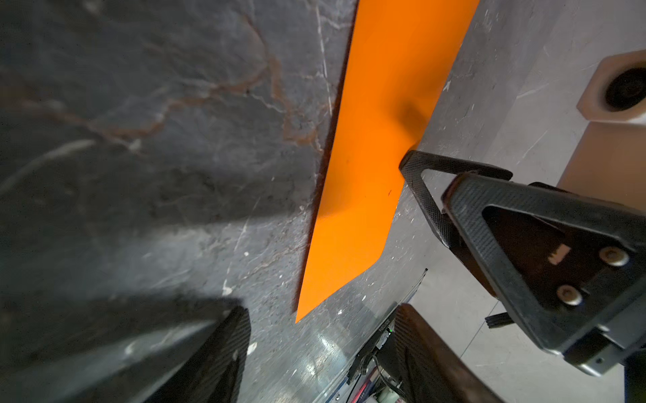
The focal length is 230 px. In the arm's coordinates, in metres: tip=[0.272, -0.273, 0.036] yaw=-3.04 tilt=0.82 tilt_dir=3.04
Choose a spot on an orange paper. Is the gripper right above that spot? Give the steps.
Orange paper: at (409, 34)
Going straight down, the gripper lands at: (281, 282)
Error right in the image: about 0.078 m
Error up in the image: about 0.092 m
Image right, in the arm's axes = (cos(yaw), sin(yaw)) = (cos(-3.04), sin(-3.04)) = (-0.995, -0.101)
Image up, in the arm's axes = (-sin(yaw), cos(yaw)) = (0.101, -0.995)
Move = error right * image right + error up * image up = 0.078 * (-0.995, -0.101) + 0.092 * (0.101, -0.995) = (-0.068, -0.099) m
Target = tip + move = (0.272, -0.273) + (-0.068, -0.099) = (0.204, -0.372) m
Length of the move = sqrt((-0.068)^2 + (-0.099)^2) = 0.120 m
Lined up (within 0.02 m)? 0.120 >= 0.02, so no
